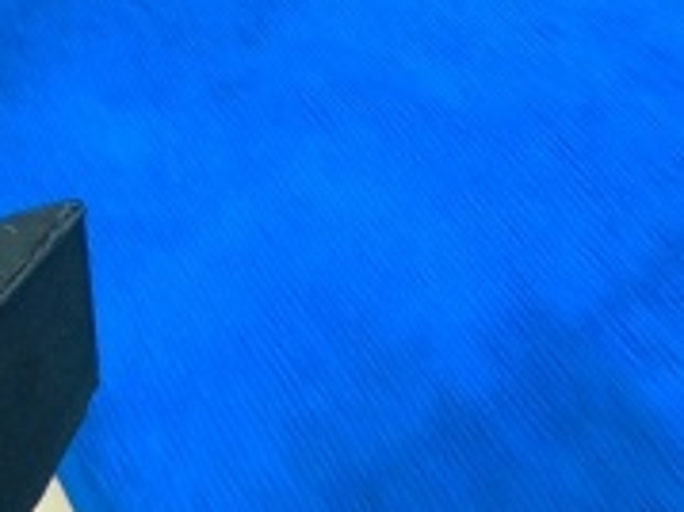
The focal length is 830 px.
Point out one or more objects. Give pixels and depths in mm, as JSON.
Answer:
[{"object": "blue fabric", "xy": [533, 116], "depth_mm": 155}]

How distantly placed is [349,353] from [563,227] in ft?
0.143

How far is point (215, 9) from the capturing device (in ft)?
0.559

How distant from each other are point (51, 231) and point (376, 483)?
66mm

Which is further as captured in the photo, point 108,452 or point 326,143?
point 326,143

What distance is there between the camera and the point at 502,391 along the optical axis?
135 millimetres

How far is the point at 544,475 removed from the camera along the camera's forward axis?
0.129 m

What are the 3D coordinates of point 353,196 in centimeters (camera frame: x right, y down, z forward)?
(0.2, -1.1, 15.0)

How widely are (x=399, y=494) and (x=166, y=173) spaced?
0.232 ft

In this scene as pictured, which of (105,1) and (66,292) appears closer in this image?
(66,292)

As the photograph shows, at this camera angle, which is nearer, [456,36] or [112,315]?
[112,315]

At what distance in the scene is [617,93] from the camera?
0.156 meters

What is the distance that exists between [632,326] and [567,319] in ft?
0.035

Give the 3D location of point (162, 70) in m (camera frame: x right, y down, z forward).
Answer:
(-0.036, -0.037, 0.164)

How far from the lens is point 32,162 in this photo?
0.514ft

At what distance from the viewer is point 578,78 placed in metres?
0.158

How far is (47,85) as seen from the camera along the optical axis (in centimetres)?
16.3

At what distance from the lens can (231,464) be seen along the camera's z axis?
0.132 meters
